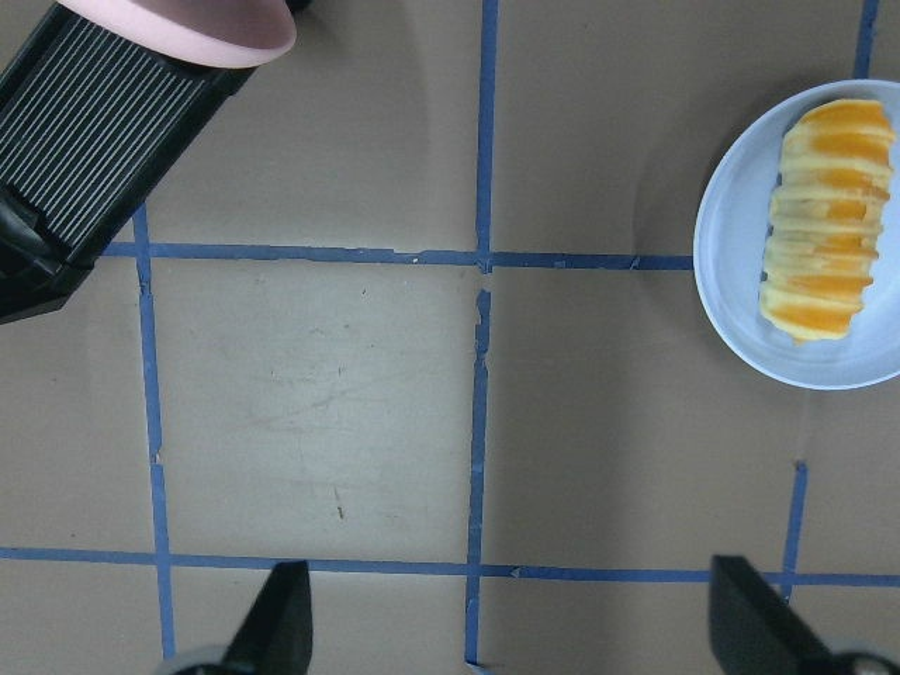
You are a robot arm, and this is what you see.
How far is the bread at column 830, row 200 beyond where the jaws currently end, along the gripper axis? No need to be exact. 25 centimeters.
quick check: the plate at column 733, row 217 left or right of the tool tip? Right.
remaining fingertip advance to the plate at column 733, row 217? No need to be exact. 29 centimeters.
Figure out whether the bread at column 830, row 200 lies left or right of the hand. Right.
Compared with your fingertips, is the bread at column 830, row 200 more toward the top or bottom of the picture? Top.
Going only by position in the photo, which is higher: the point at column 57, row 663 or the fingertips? The fingertips.
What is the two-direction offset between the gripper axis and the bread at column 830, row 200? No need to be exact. 21 centimeters to the right, 11 centimeters up.
